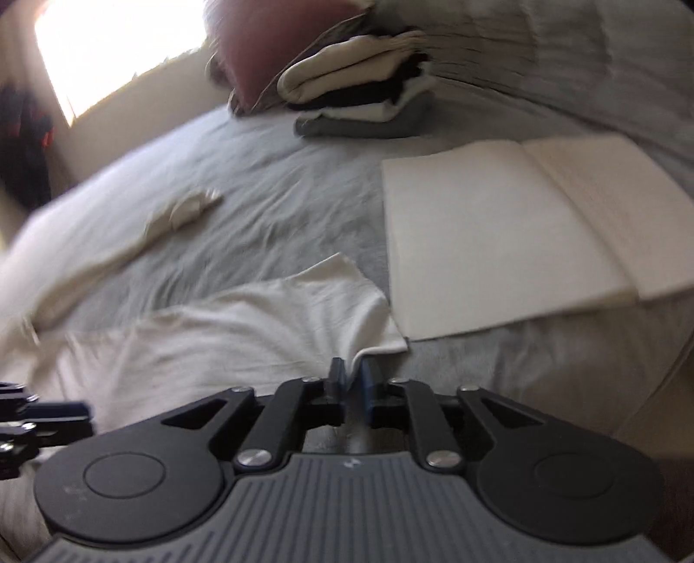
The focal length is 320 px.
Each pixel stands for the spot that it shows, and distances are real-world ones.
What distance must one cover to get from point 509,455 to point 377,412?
4.5cm

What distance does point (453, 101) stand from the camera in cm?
45.9

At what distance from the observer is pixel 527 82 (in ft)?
1.234

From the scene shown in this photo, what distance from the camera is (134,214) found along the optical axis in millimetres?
490

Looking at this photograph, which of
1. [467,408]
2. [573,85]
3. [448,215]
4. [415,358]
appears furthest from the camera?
[573,85]

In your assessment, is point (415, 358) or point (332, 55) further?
point (332, 55)

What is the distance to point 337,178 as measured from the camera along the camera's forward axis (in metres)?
0.350

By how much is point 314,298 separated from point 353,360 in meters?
0.057

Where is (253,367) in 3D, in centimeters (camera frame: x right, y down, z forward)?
(-5.8, 4.8, 18.5)

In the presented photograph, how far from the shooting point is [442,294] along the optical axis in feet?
0.605

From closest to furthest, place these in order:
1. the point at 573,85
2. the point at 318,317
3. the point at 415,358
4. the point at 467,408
the point at 467,408, the point at 415,358, the point at 318,317, the point at 573,85

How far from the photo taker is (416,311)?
18.3 centimetres

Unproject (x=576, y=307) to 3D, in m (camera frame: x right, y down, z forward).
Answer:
(0.127, 0.011, 0.148)

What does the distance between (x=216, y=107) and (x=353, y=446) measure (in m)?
2.653

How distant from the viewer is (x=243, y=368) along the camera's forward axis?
0.612 feet

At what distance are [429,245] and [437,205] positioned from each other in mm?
50

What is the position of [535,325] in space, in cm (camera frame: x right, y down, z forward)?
(10.0, 2.1, 15.2)

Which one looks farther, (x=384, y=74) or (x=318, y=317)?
(x=384, y=74)

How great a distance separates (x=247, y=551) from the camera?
0.033 m

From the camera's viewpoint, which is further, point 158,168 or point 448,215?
point 158,168

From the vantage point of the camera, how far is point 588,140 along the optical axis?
26.5 cm

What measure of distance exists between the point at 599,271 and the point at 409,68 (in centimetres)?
37.2

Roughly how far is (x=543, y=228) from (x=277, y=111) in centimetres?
76.7
